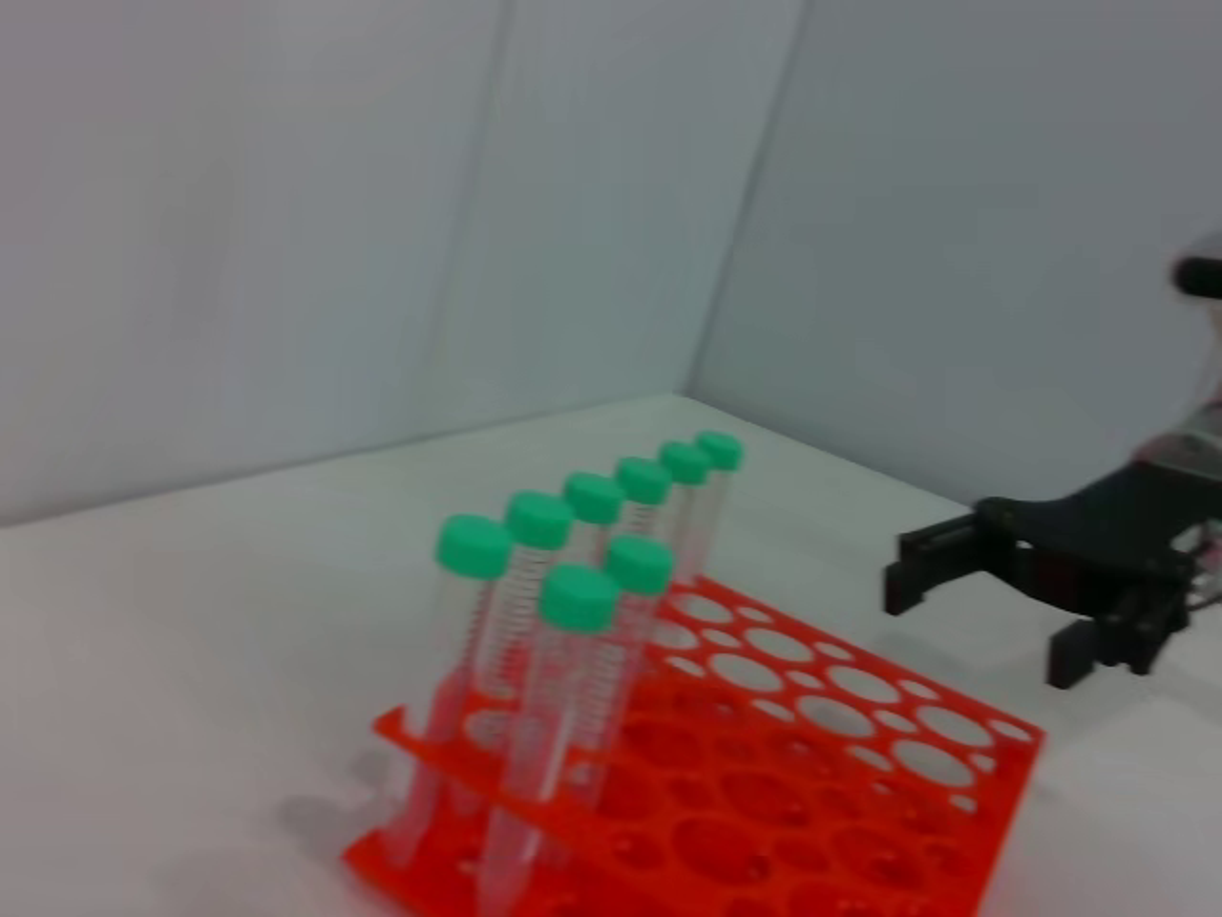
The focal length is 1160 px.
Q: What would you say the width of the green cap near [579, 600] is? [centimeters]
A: 2.0 cm
